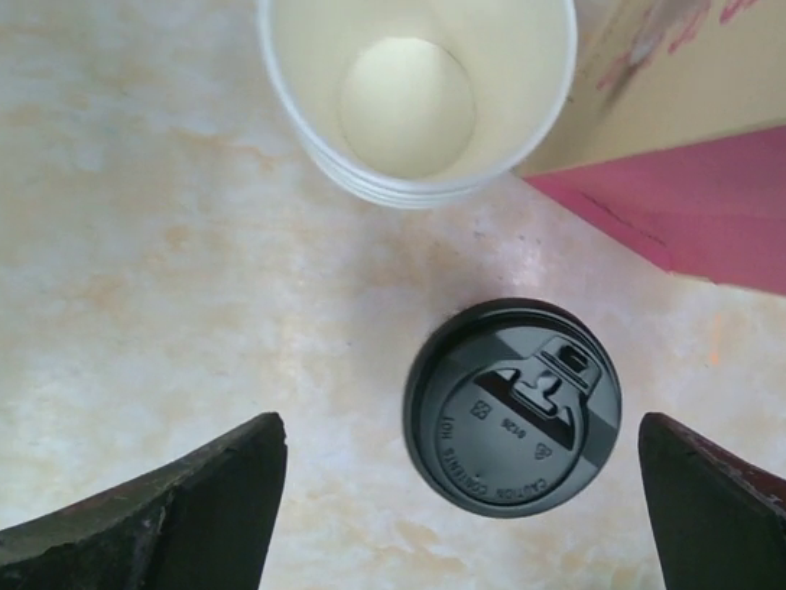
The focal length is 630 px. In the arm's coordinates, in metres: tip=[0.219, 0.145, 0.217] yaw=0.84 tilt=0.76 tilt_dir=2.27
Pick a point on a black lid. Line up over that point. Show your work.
Black lid: at (513, 408)
Where the gripper would land: (434, 361)
Gap right in the picture ≈ 0.031 m
Gap up in the picture ≈ -0.018 m
Picture right, in the arm's axes = (cos(yaw), sin(yaw)) = (cos(0.84), sin(0.84)) = (0.667, 0.745)
Picture up, in the arm's axes = (-sin(yaw), cos(yaw)) = (-0.745, 0.667)
Move = gap right × picture right + gap up × picture up = 0.031 × (0.667, 0.745) + (-0.018) × (-0.745, 0.667) = (0.034, 0.011) m
Target = tip + move = (0.219, 0.145) + (0.034, 0.011) = (0.253, 0.156) m
Distance to move = √(0.034² + 0.011²) = 0.036 m
Lined up before the move (within 0.02 m)? 0.036 ≥ 0.02, so no
